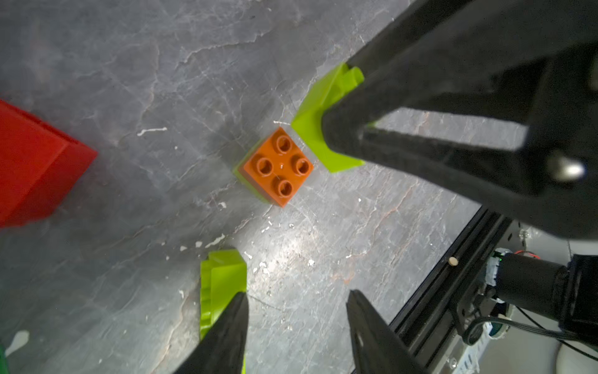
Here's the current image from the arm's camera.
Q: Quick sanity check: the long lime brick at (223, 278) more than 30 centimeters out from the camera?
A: No.
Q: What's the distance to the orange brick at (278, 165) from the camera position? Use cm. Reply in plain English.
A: The camera sees the orange brick at (278, 165) at a depth of 11.7 centimeters.
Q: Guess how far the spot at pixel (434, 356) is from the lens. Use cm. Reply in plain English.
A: The distance between the lens and the spot at pixel (434, 356) is 24.9 centimeters.
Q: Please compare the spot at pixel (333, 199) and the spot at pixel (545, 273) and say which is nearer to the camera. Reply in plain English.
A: Between the spot at pixel (333, 199) and the spot at pixel (545, 273), the one that comes first in depth is the spot at pixel (333, 199).
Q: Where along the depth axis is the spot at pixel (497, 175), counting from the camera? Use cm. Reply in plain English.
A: The camera is separated from the spot at pixel (497, 175) by 6.2 centimeters.
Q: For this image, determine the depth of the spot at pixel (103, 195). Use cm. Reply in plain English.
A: Relative to the camera, the spot at pixel (103, 195) sits at a depth of 11.5 centimeters.
